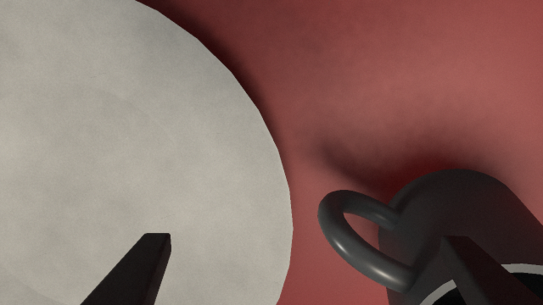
> How far back from the lens is pixel (x=355, y=146)? (Unit: centimeters) Round it.
23
> The plate at pixel (x=131, y=159) farther than the mug at pixel (x=423, y=229) by? (Unit: centimeters) Round it.
5
> What's the distance from my viewpoint to pixel (x=480, y=215)? (Unit: centimeters) Round it.
18
> What's the depth of pixel (x=377, y=43) in this frame? (Unit: centimeters) Round it.
21
> In this picture, how far from the camera is pixel (x=178, y=227)? (Unit: centimeters) Round it.
25
> What distance is pixel (x=304, y=48) from the camera at? (Unit: centimeters) Round it.
22
